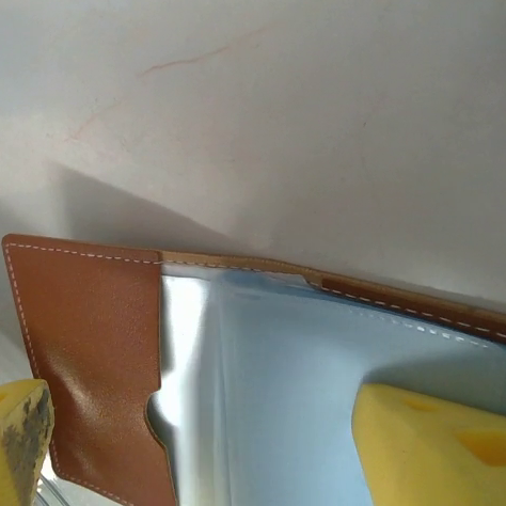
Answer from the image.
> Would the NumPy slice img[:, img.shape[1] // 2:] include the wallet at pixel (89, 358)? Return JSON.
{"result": "no"}
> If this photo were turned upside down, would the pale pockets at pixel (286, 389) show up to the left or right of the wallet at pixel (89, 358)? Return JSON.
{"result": "left"}
